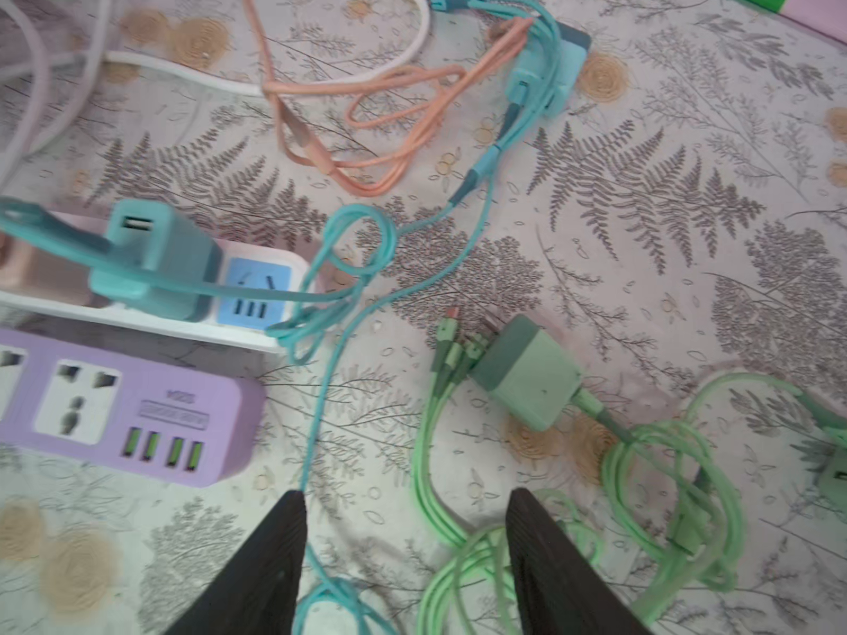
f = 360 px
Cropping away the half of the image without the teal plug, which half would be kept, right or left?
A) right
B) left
B) left
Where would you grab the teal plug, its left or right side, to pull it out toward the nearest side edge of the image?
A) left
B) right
A) left
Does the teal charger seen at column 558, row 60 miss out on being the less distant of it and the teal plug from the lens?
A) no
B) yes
B) yes
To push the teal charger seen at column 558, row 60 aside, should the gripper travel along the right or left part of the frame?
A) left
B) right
B) right
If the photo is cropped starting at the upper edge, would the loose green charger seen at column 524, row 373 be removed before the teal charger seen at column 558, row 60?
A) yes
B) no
B) no
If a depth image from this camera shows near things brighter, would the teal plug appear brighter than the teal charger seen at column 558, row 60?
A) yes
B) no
A) yes
